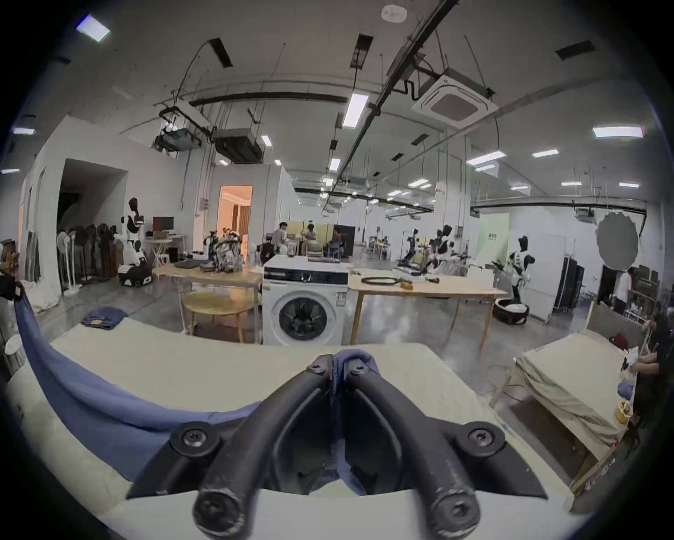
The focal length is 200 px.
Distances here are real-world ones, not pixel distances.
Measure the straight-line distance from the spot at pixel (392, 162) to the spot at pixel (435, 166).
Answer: approximately 280 centimeters
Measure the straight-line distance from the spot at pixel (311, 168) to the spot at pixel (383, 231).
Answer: approximately 423 centimeters
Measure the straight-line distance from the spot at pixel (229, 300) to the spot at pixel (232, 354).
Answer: approximately 104 centimeters
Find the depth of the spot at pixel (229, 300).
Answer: approximately 163 centimeters
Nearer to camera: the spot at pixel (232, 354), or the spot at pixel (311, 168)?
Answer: the spot at pixel (232, 354)
